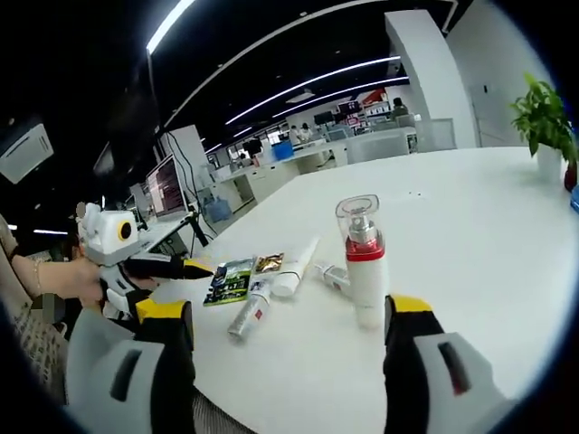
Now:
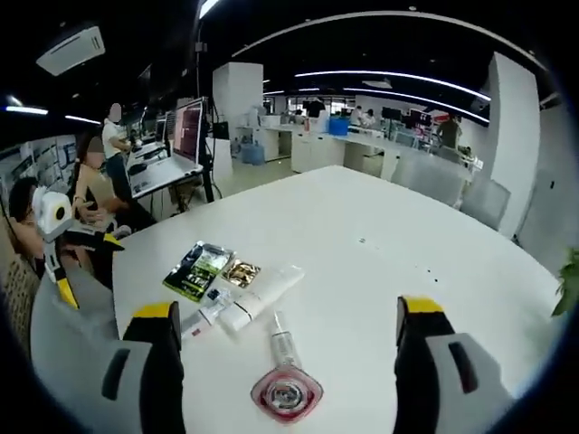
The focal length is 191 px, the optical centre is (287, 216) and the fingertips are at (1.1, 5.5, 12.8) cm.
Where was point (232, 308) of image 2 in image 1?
[279, 278]
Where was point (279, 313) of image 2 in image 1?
[318, 261]
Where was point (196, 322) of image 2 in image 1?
[254, 304]
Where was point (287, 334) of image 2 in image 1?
[333, 265]
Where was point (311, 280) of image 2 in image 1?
[327, 237]
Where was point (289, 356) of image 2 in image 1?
[345, 276]
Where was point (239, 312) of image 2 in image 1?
[287, 276]
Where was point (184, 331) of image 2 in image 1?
[247, 315]
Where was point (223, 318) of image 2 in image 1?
[276, 290]
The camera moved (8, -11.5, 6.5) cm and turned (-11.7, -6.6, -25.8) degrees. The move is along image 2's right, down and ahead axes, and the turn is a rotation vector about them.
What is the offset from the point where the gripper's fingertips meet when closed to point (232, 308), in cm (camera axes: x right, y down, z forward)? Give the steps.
Same point in image 1: (279, 278)
Lens distortion: too large to triangulate
Estimated depth ≈ 27.1 cm
Right of the camera ≈ -9.0 cm
Down from the camera ≈ 14.8 cm
Offset = (right, down, depth) - fingertips = (-9.0, 14.8, 27.1) - (1.1, 5.5, 12.8) = (-10.1, 9.3, 14.3) cm
Would the fingertips close on that exact spot? no
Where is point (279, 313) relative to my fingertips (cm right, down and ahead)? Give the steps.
Same point in image 1: (318, 261)
Lens distortion: too large to triangulate
Estimated depth ≈ 27.6 cm
Right of the camera ≈ -1.4 cm
Down from the camera ≈ 15.5 cm
Offset = (right, down, depth) - fingertips = (-1.4, 15.5, 27.6) - (1.1, 5.5, 12.8) = (-2.5, 10.0, 14.8) cm
Would the fingertips close on that exact spot? no
